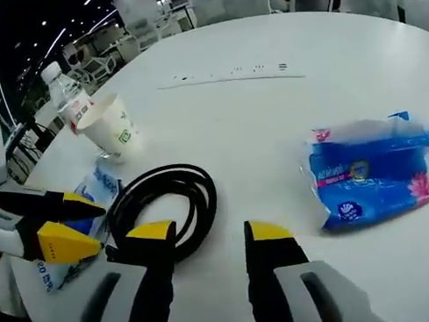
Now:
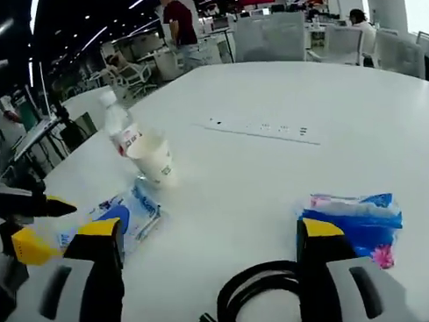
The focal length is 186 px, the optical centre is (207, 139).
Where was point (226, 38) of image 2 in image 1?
[187, 13]
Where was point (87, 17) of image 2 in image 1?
[44, 23]
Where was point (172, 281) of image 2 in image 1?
hidden
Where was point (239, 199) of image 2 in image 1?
[219, 152]
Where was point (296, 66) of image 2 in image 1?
[261, 18]
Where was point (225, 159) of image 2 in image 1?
[196, 111]
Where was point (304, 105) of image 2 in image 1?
[277, 46]
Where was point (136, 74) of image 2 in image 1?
[101, 66]
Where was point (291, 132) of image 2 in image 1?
[269, 70]
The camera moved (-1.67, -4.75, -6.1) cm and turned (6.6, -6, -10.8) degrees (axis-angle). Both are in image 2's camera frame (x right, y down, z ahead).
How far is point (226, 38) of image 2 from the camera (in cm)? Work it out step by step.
Same point in image 1: (187, 13)
Lens distortion: too large to triangulate
Depth ~ 362.2 cm
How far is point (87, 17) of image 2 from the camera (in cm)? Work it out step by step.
Same point in image 1: (44, 23)
Lens distortion: too large to triangulate
Depth ~ 358.6 cm
